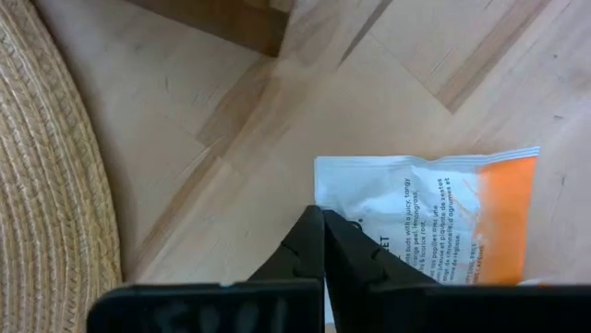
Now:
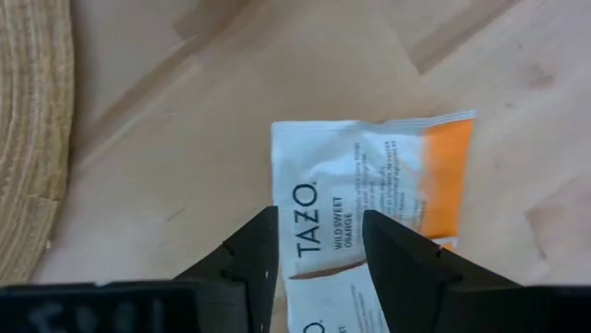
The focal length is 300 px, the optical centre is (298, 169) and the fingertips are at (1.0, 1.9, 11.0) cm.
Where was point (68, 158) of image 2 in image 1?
[123, 280]
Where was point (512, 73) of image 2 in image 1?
[552, 84]
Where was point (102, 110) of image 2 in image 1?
[144, 233]
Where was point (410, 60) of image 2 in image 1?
[439, 102]
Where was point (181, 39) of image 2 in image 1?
[205, 146]
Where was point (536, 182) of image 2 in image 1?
out of view
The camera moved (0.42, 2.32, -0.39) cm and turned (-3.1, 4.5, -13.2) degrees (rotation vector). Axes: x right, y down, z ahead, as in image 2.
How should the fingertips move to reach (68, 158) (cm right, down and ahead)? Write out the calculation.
Same point in image 1: (123, 280)
Lens distortion: small
With the camera's turn undone = (123, 280) rotated by (3.1, -4.5, 13.2) degrees = (73, 221)
Parallax in y = 221 - 158 = 63 px
Pixels from centre = 221 - 169 = 52 px
Depth = (focal length * move down - pixels from centre * move ahead) / parallax = (300 * 2.32 - 52 * (-0.39)) / 63 = (696 - (-20.28)) / 63 = 716.28 / 63 = 11.4 cm
Right of the camera = (x - centre x) * depth / focal length = (68 - 298) * 11.4 / 300 = -8.7 cm
Down from the camera = (y - centre y) * depth / focal length = (158 - 169) * 11.4 / 300 = -0.4 cm
Offset = (right, down, depth) - fingertips = (-8.7, -0.4, 11.4) - (1.0, 1.9, 11.0) = (-9.7, -2.3, 0.4) cm
Is that point where the fingertips would close? no
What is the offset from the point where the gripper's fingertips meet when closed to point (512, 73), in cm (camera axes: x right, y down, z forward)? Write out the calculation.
Same point in image 1: (552, 84)
Lens distortion: small
With the camera's turn undone = (552, 84) rotated by (3.1, -4.5, 13.2) degrees = (530, 127)
Parallax in y = 127 - 73 = 54 px
Pixels from centre = 127 - 169 = -42 px
Depth = (focal length * move down - pixels from centre * move ahead) / parallax = (300 * 2.32 - (-42) * (-0.39)) / 54 = (696 - 16.38) / 54 = 679.62 / 54 = 12.6 cm
Right of the camera ~ 9.2 cm
Down from the camera ~ -4.1 cm
Offset = (right, down, depth) - fingertips = (9.2, -4.1, 12.6) - (1.0, 1.9, 11.0) = (8.2, -6.0, 1.6) cm
Is that point where the fingertips would close? no
